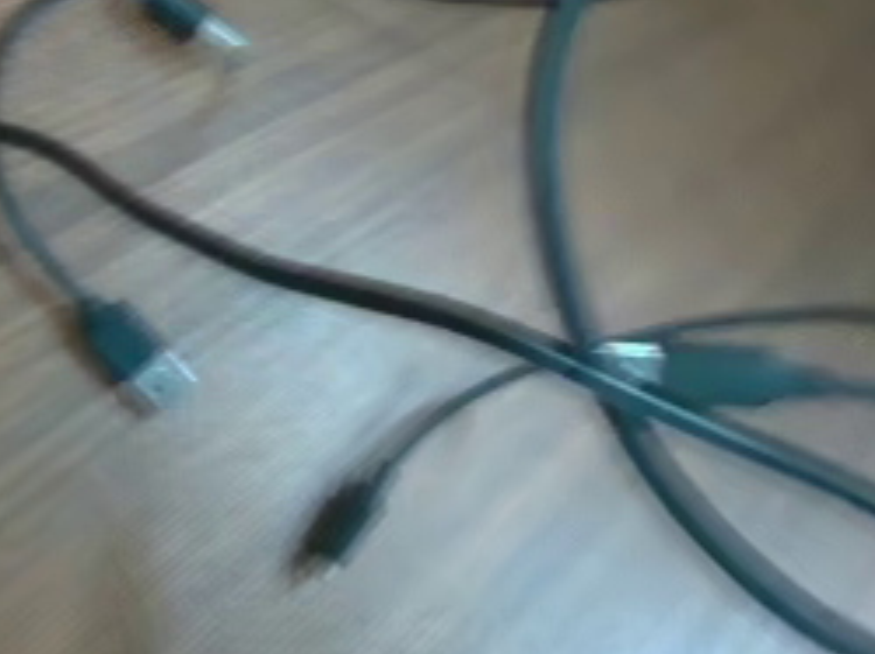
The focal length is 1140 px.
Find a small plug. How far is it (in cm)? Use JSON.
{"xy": [138, 361], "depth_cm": 29.1}
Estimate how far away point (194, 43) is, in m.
0.34
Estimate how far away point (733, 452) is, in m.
0.44
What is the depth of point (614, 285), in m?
0.42
